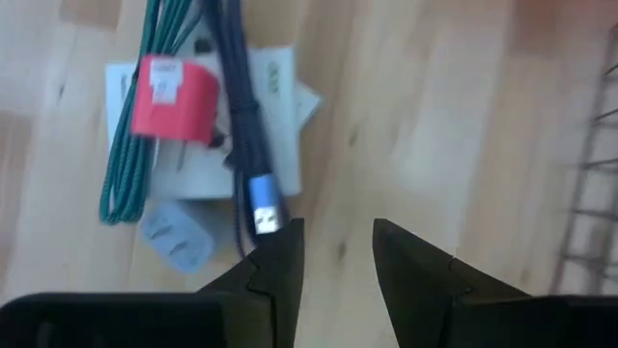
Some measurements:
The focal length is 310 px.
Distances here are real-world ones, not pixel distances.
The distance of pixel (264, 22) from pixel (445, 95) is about 13.1 cm.
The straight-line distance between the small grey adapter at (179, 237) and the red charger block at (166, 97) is 7.7 cm.
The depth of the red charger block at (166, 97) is 14.9 cm.
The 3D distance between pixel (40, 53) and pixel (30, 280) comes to 16.7 cm.
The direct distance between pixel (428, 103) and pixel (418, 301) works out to 16.2 cm.
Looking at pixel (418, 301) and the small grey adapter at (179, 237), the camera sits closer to pixel (418, 301).
